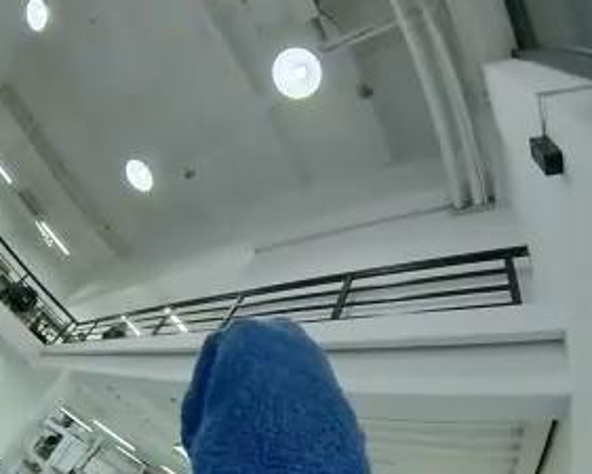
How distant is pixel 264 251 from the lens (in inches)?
177.47

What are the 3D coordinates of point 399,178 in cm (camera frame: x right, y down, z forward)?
(126.3, -75.7, 395.8)

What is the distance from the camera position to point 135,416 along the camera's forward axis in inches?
170.23

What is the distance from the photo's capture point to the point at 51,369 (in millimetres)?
4162

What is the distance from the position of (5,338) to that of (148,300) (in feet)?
9.64

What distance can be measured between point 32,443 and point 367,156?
5.74 meters

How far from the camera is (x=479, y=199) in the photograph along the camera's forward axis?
298.9cm

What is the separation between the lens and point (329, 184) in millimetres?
4586

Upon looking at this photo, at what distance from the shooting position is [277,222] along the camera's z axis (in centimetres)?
465.4

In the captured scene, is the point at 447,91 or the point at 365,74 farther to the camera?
the point at 365,74

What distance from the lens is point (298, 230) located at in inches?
167.91

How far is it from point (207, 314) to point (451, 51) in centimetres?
352.4

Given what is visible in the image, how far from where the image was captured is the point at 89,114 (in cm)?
498.0

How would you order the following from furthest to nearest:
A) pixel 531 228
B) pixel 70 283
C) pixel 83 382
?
1. pixel 70 283
2. pixel 83 382
3. pixel 531 228

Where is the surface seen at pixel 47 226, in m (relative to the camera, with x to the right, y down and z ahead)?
(-6.055, -0.574, 6.804)

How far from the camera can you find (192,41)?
3.99 meters

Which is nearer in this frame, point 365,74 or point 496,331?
point 496,331

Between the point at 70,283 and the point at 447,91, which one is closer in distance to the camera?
the point at 447,91

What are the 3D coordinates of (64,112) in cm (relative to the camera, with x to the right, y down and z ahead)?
(-408.1, -246.3, 509.7)

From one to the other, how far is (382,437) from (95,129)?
6194 millimetres

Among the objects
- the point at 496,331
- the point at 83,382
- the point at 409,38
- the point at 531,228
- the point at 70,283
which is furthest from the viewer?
the point at 70,283

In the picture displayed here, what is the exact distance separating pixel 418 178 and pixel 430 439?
289.7 centimetres

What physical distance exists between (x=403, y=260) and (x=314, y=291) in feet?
2.83
